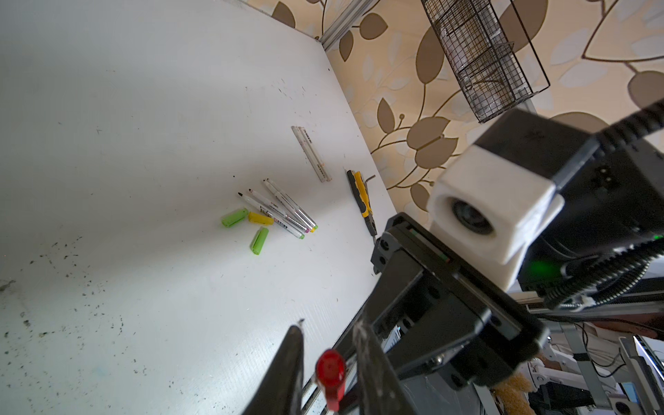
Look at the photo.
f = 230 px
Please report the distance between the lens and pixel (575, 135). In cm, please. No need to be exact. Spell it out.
eight centimetres
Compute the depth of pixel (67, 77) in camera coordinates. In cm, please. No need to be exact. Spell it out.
twenty-six centimetres
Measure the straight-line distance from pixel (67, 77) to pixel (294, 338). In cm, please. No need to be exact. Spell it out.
thirty-eight centimetres
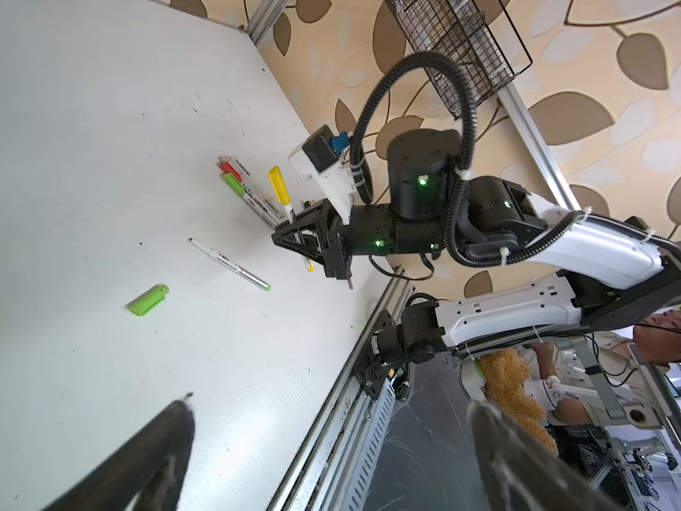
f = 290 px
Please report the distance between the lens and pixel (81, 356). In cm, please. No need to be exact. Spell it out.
twenty-five centimetres
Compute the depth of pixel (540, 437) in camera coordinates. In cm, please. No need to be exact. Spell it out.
seventy-nine centimetres
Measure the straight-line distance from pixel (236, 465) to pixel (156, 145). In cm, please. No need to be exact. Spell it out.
forty centimetres
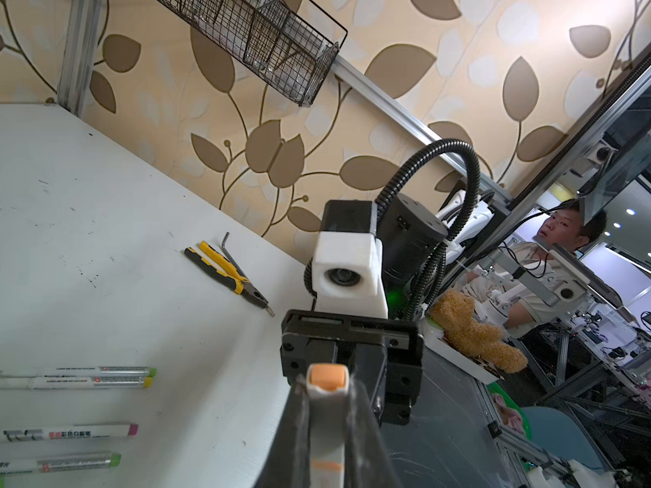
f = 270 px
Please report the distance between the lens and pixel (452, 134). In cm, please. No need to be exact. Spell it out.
sixty-two centimetres
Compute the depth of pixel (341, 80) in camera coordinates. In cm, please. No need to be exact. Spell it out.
sixty centimetres
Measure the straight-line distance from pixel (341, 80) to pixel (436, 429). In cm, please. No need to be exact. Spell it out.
seventy-one centimetres
